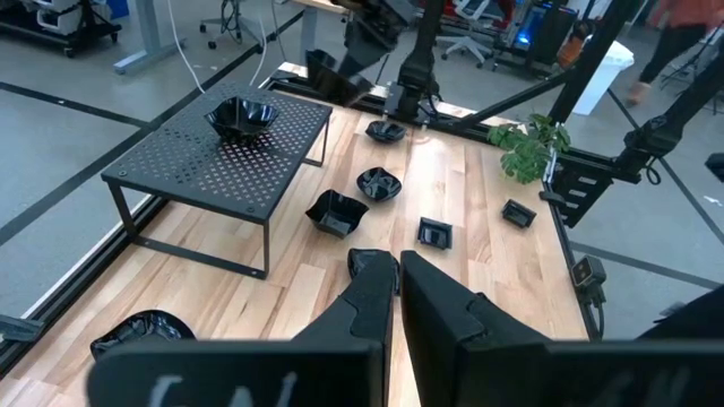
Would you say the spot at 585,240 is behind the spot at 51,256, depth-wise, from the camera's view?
yes
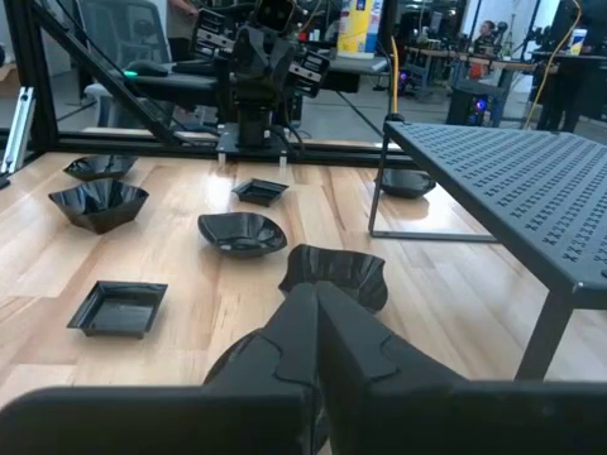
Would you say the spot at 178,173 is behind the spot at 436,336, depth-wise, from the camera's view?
yes
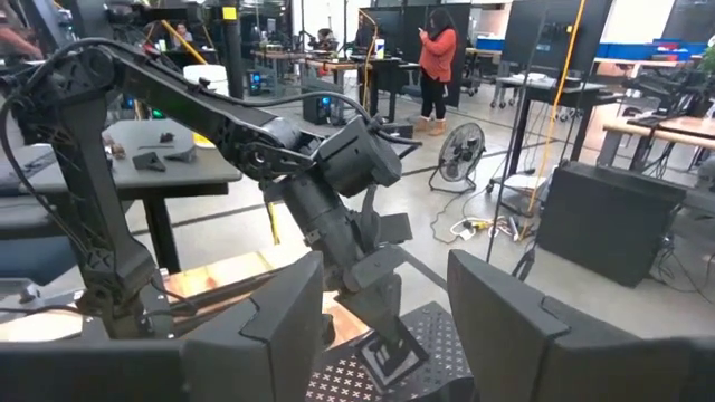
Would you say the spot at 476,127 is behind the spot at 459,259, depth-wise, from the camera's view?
yes
